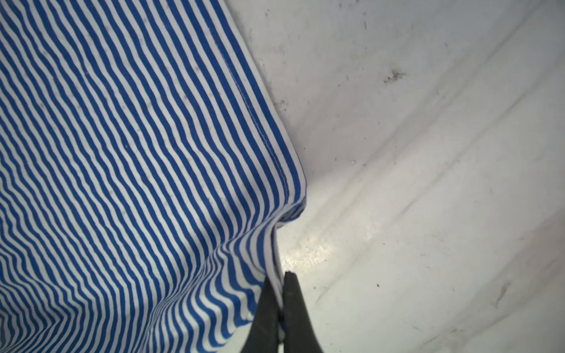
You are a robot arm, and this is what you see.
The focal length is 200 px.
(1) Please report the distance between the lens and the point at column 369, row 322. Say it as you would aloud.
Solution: Sixteen centimetres
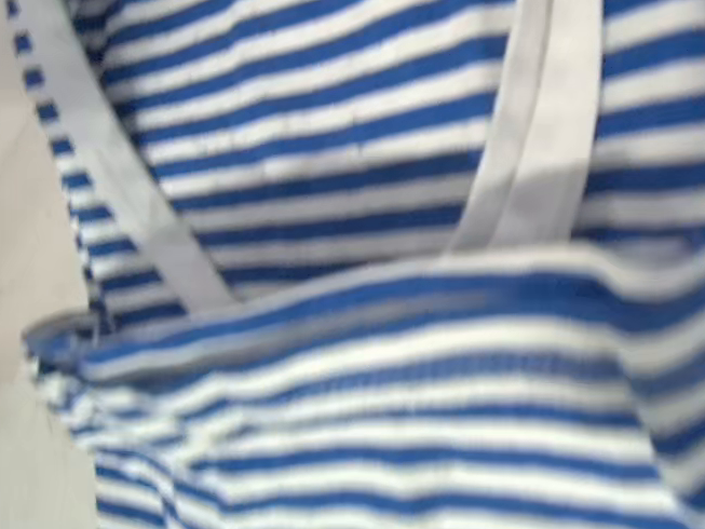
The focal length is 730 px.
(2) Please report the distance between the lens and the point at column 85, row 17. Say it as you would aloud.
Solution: Twenty-four centimetres
